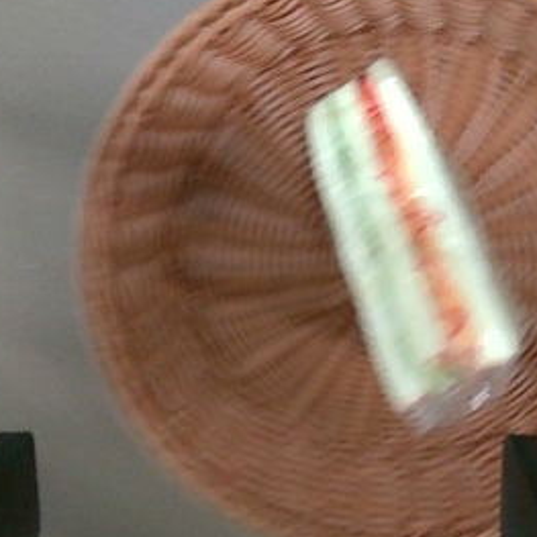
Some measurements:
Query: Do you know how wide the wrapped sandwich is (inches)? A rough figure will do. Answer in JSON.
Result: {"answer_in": 2}
